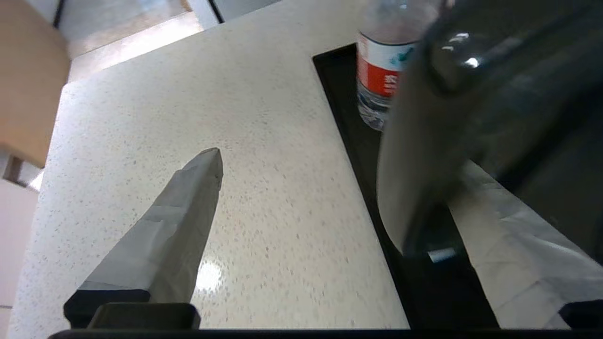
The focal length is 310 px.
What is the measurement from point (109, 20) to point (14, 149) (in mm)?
1141

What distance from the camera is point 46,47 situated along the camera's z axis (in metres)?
1.761

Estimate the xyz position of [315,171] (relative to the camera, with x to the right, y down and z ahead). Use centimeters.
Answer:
(1.7, -0.3, 35.8)

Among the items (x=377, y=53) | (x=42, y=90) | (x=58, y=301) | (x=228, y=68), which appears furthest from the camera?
(x=42, y=90)

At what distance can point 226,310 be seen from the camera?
1.008ft

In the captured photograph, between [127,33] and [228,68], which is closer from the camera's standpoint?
[228,68]

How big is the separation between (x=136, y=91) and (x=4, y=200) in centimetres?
120.1

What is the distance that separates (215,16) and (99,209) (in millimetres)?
1166

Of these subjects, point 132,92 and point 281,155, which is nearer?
point 281,155

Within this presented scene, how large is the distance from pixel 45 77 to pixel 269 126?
6.391 feet

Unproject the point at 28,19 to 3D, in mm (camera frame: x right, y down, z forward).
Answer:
(-1536, -874, 1703)

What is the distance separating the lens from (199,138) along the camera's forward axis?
42.4 centimetres

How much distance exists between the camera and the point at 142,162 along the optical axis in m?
0.426

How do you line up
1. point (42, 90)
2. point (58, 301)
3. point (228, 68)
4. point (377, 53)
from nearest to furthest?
point (377, 53)
point (58, 301)
point (228, 68)
point (42, 90)

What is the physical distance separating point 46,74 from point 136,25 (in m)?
0.607

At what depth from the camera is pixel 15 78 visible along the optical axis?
4.903ft

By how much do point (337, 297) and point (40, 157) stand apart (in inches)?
71.31

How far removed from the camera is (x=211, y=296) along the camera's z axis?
31.7cm

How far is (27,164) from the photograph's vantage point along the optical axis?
1.549m

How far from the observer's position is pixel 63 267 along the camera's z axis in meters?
0.374

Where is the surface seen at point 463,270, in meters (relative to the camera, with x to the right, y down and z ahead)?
(0.145, 0.086, 0.270)

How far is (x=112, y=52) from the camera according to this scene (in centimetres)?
190.5

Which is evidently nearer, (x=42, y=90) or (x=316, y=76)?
(x=316, y=76)
